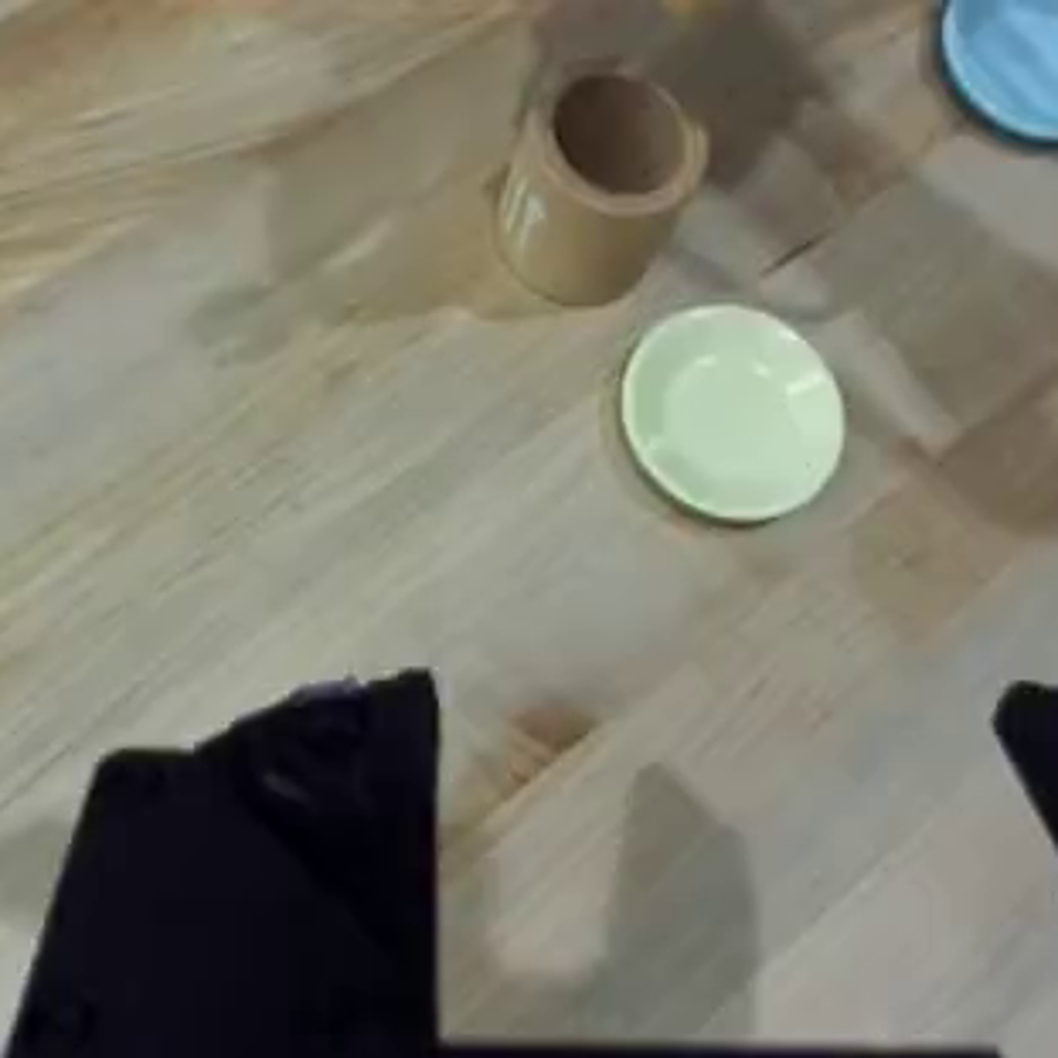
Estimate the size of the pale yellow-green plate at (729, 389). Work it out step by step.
Real size ≈ 7.8 cm
Endpoints: (651, 333), (812, 494)
Size in the image = √((812 - 651)² + (494 - 333)²) = 228 px
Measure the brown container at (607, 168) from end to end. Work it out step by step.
Real size ≈ 7.6 cm
Endpoints: (534, 290), (651, 82)
Size in the image = √((651 - 534)² + (290 - 82)²) = 239 px
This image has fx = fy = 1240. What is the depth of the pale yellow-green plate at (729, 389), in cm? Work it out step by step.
Depth = focal length · real size / size in the image = 1240 · 7.8 / 228 = 42.4 cm
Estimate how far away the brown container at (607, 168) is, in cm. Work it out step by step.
Depth = focal length · real size / size in the image = 1240 · 7.6 / 239 = 39.4 cm
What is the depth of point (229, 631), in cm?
38.9
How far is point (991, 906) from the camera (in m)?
0.407
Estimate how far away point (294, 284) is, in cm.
42.2
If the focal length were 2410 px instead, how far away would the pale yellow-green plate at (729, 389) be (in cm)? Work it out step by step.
Depth = focal length · real size / size in the image = 2410 · 7.8 / 228 = 82.4 cm
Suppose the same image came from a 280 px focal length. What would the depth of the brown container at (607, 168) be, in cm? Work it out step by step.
Depth = focal length · real size / size in the image = 280 · 7.6 / 239 = 8.9 cm
